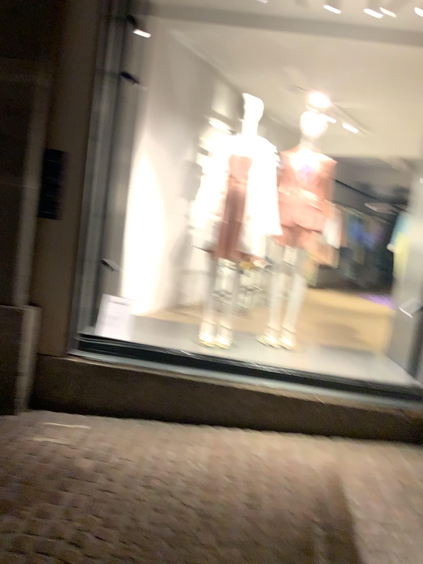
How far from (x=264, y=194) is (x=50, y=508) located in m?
2.40

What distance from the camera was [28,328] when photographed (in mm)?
3131

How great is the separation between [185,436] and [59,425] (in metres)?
0.80

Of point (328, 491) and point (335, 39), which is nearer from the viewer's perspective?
point (328, 491)

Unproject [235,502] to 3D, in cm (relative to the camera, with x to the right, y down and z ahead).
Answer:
(12, 110, 228)

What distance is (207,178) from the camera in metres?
3.43

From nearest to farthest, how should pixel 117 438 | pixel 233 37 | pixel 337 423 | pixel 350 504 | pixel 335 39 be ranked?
pixel 350 504
pixel 117 438
pixel 337 423
pixel 335 39
pixel 233 37

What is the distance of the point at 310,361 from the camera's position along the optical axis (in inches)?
144

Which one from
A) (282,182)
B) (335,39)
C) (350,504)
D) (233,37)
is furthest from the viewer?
(233,37)

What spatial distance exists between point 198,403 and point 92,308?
101 centimetres

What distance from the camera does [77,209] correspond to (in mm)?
3090

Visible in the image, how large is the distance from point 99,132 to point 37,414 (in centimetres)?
191

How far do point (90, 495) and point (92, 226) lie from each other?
165 cm

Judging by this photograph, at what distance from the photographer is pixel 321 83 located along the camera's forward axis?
4.54 meters

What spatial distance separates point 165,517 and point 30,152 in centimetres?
227

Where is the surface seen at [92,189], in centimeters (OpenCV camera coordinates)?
(-78, -57, 310)

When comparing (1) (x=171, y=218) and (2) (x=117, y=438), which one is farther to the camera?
(1) (x=171, y=218)

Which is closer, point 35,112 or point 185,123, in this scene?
point 35,112

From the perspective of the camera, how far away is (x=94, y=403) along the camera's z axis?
3.15 metres

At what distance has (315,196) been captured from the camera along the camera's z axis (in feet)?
11.5

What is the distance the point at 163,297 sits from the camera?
4.31 m

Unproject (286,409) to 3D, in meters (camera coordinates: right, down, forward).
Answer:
(0.50, 0.89, 3.10)

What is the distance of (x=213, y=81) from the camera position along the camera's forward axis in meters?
3.50
